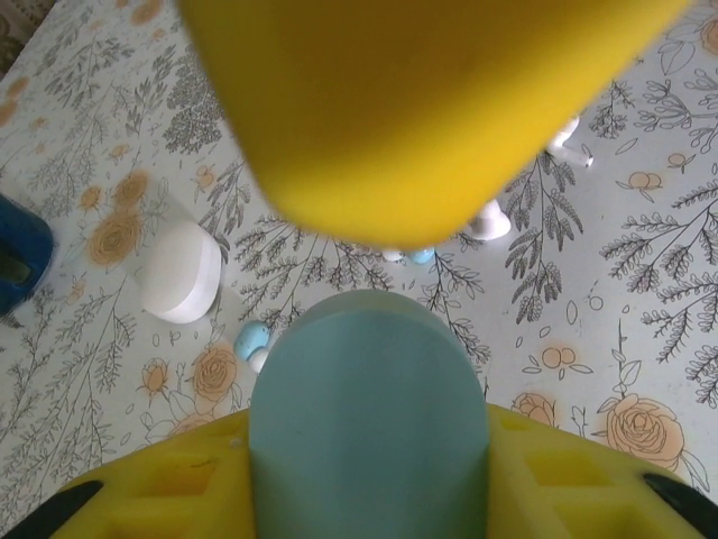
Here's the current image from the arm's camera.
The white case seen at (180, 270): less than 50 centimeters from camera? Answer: yes
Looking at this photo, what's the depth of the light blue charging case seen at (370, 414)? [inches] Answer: About 2.7 inches.
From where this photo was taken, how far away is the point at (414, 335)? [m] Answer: 0.069 meters, roughly.
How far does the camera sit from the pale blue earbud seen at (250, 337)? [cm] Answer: Approximately 22.3 centimeters.
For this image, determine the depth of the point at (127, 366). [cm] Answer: Depth: 25.4 centimeters.
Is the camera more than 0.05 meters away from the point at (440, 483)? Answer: yes
